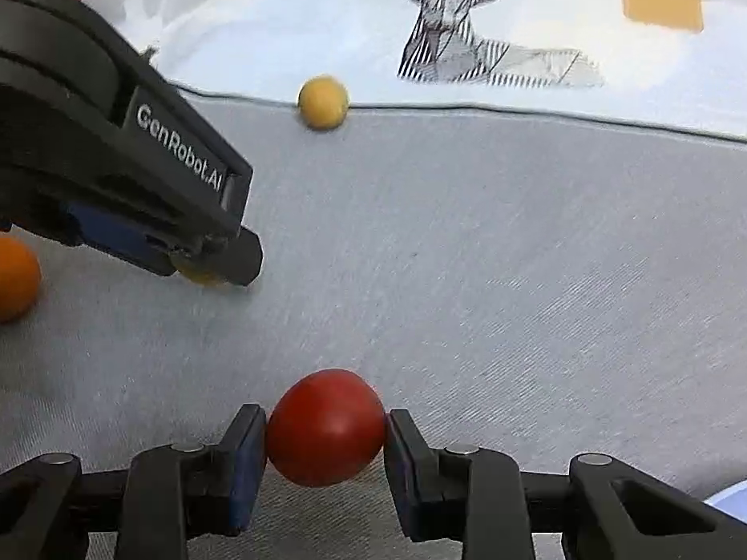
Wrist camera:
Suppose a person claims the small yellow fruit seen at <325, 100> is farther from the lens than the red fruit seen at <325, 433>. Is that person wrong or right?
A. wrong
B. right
B. right
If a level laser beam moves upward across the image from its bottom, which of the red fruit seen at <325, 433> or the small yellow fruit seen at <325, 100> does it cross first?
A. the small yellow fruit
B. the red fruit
B. the red fruit
